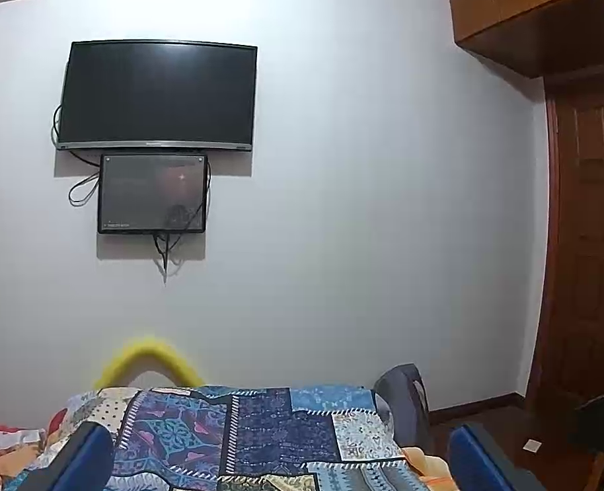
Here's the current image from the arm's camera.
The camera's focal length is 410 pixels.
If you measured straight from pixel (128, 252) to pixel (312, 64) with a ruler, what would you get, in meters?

1.08

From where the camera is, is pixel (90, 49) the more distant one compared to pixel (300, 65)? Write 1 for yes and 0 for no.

0

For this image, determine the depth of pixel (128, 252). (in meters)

1.42

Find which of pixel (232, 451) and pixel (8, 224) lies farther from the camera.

pixel (8, 224)

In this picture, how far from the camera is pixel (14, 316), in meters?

1.25

